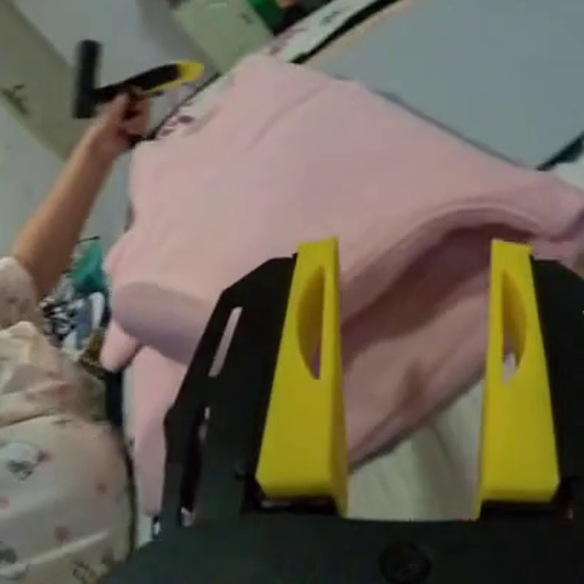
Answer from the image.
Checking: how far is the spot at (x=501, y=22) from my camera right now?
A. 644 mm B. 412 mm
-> B.
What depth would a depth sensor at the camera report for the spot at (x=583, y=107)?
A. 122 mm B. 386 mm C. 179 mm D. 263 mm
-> D.
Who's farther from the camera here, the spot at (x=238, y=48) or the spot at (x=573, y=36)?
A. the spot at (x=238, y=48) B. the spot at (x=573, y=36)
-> A.
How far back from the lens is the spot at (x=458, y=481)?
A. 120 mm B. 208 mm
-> B.
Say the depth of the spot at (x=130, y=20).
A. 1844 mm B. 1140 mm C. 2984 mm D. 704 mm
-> C.
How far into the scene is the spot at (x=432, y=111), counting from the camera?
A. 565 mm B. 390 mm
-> B.
